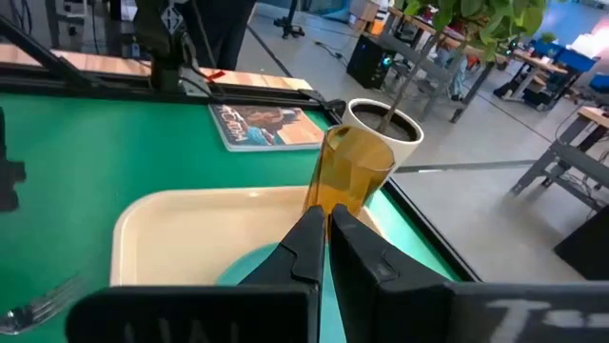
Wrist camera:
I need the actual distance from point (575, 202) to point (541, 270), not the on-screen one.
Close to 132 centimeters.
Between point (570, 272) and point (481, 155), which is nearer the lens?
Point (570, 272).
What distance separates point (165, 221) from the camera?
I'd say 38 centimeters.
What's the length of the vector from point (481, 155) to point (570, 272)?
Looks like 126 centimeters.
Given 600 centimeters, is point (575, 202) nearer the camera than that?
Yes.
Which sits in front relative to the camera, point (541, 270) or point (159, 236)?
That would be point (159, 236).
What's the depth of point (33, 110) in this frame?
Close to 46 centimeters.
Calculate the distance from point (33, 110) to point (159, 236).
Around 31 centimeters, point to point.
